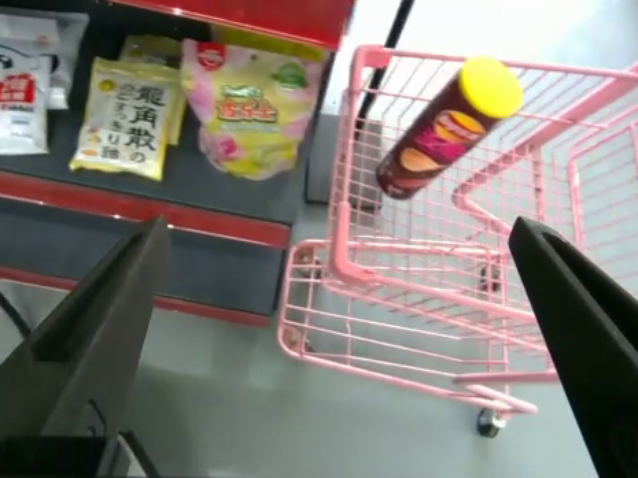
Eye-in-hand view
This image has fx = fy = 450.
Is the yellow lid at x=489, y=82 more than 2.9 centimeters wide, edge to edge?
Yes
